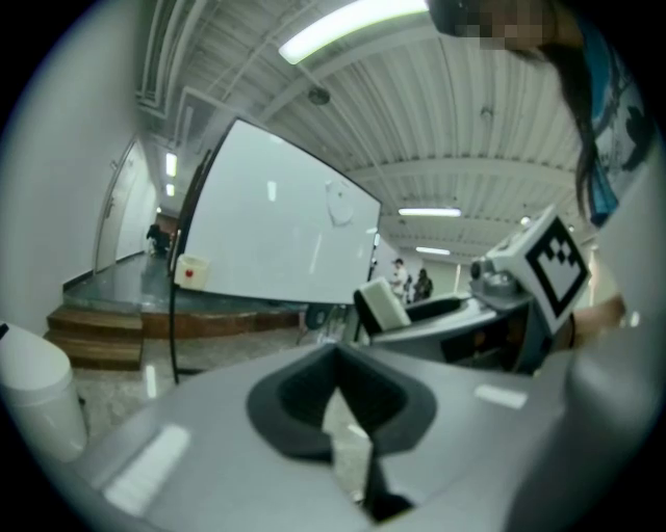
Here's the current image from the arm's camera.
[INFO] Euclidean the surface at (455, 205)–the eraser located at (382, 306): 155in.
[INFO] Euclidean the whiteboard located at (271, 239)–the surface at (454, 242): 235in.
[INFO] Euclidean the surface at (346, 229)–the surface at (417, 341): 41in.
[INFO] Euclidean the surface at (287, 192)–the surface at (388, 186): 99in.
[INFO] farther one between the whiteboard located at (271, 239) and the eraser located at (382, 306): The whiteboard.
